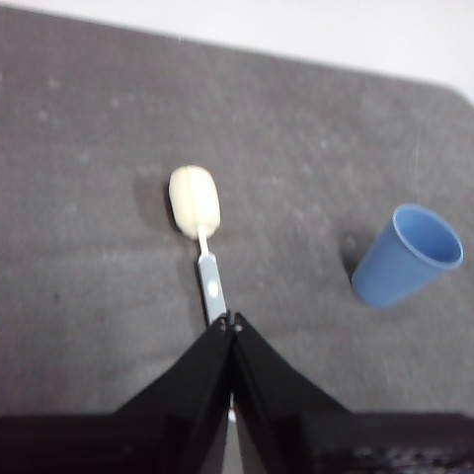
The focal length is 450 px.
**Question:** From the image, estimate how long the blue cup at pixel (406, 254) really is.
A) 228 mm
B) 122 mm
C) 65 mm
D) 426 mm
**Answer:** B

**Question:** How far away does the blue cup at pixel (406, 254) sit from the point where this was shot?
A) 1346 mm
B) 453 mm
C) 781 mm
**Answer:** B

